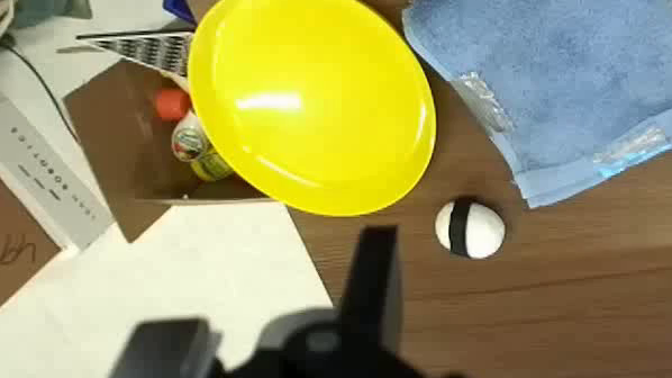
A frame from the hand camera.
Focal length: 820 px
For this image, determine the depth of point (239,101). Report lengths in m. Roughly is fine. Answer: ~0.63 m
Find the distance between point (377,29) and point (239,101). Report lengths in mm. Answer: ~133 mm
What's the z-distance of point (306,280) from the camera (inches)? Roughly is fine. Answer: ~59 in
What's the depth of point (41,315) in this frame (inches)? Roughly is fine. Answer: ~72 in
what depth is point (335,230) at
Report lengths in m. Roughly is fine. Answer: ~0.67 m
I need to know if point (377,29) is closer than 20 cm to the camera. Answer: no
